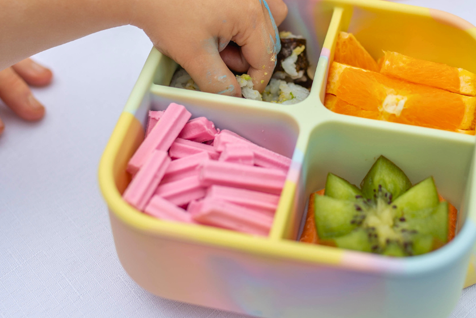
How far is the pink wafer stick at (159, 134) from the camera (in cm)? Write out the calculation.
Endpoints: (183, 106), (132, 175)
Actual size ≈ 3.3 cm
Size in the image = √((183 - 132)² + (175 - 106)²) = 86 px
Focal length ≈ 1260 px
Depth = focal length · actual size / size in the image = 1260 · 3.3 / 86 = 48.3 cm
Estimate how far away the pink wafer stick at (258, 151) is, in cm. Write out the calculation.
Endpoints: (214, 137), (289, 165)
Actual size ≈ 3.1 cm
Size in the image = √((289 - 214)² + (165 - 137)²) = 80 px
Depth = focal length · actual size / size in the image = 1260 · 3.1 / 80 = 48.8 cm
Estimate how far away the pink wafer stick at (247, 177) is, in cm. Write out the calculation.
Endpoints: (198, 172), (284, 182)
Actual size ≈ 3.3 cm
Size in the image = √((284 - 198)² + (182 - 172)²) = 87 px
Depth = focal length · actual size / size in the image = 1260 · 3.3 / 87 = 47.8 cm
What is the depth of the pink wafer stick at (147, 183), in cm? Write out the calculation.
Endpoints: (165, 151), (131, 205)
Actual size ≈ 2.4 cm
Size in the image = √((165 - 131)² + (205 - 151)²) = 64 px
Depth = focal length · actual size / size in the image = 1260 · 2.4 / 64 = 47.2 cm
